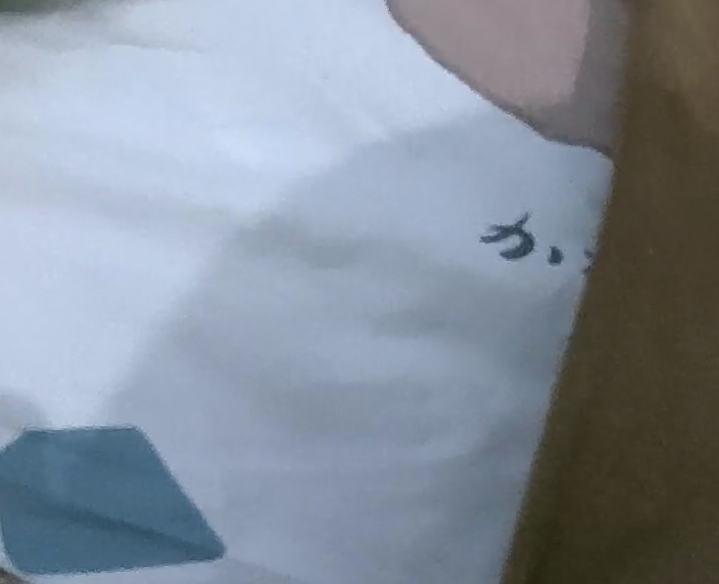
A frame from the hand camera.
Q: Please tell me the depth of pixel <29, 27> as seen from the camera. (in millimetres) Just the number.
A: 242
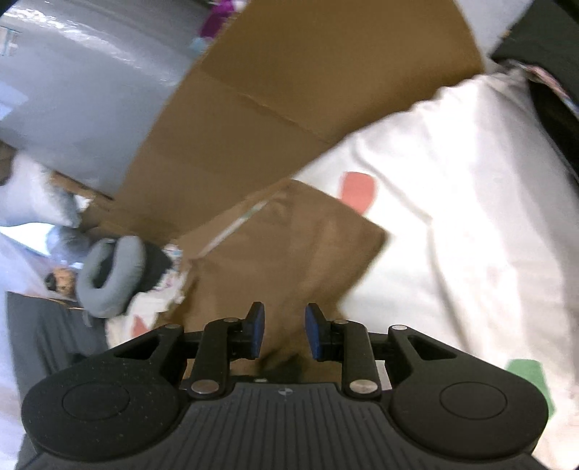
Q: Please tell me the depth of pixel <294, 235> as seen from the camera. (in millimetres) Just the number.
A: 315
